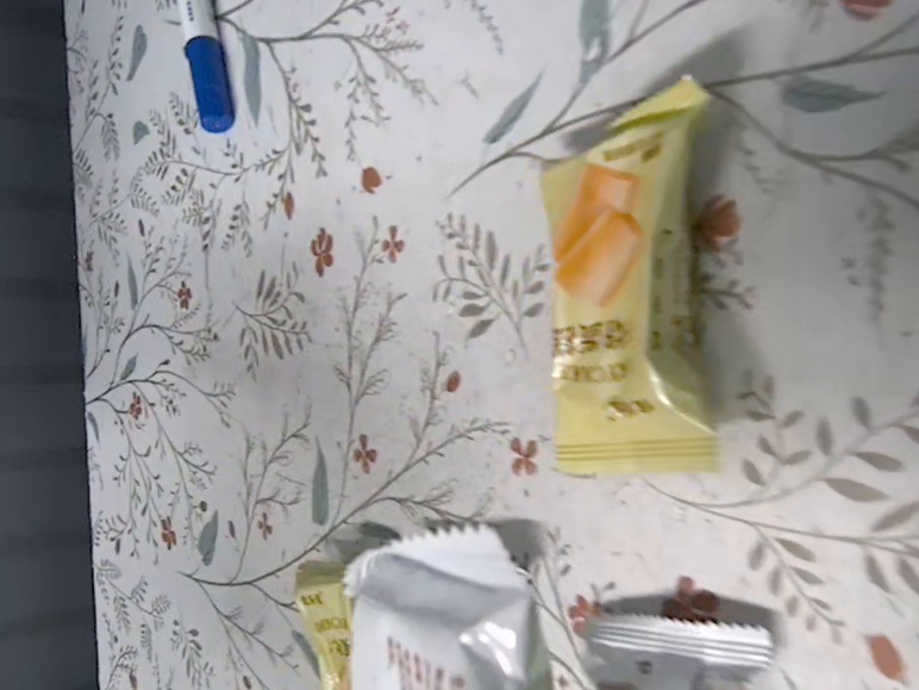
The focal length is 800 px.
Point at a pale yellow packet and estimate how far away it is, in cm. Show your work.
Pixel: (627, 340)
Opposite edges: (554, 279), (691, 275)
Size in the image = sqrt((691 - 554)^2 + (279 - 275)^2) = 137 px
True size ≈ 3.5 cm
Distance = focal length * true size / size in the image = 800 * 3.5 / 137 = 20.4 cm
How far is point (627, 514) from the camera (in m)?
0.227
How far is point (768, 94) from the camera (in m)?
0.190
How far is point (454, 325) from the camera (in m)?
0.273
